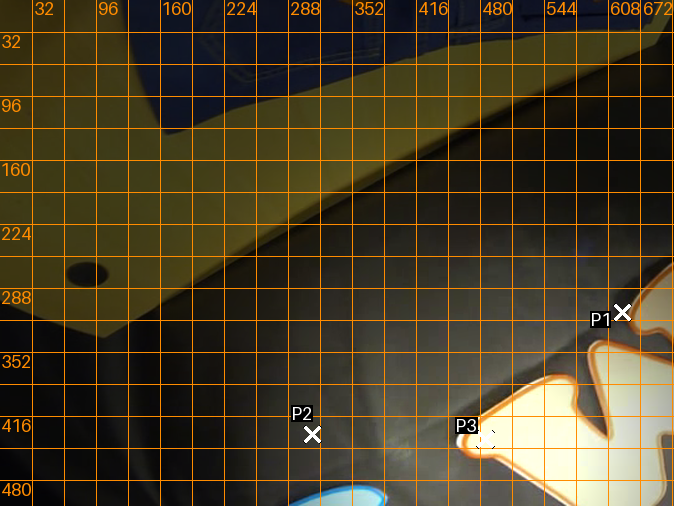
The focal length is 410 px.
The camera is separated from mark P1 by 36.7 cm.
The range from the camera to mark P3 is 38.6 cm.
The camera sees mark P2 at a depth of 44.1 cm.
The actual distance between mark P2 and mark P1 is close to 39.3 cm.
